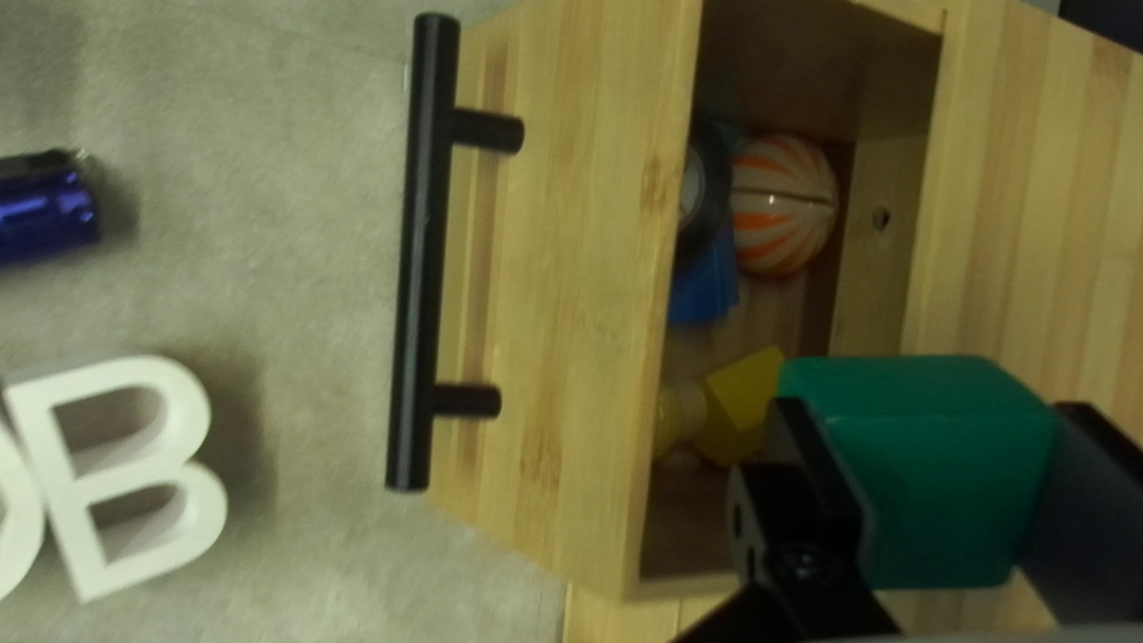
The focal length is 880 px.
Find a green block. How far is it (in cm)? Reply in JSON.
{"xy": [938, 424], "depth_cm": 14.8}
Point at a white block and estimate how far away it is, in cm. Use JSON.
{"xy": [114, 556], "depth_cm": 25.7}
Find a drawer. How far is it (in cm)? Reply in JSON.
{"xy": [960, 99], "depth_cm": 23.0}
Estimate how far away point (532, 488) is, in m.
0.242
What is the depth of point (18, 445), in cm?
24.0
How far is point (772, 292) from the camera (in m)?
0.381
